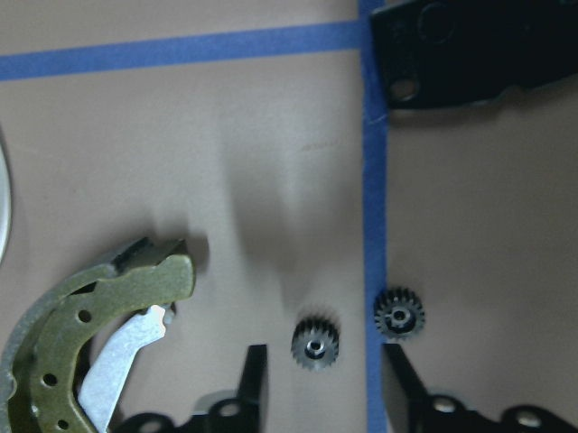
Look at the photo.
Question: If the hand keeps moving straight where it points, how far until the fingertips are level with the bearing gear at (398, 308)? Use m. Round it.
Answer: around 0.02m

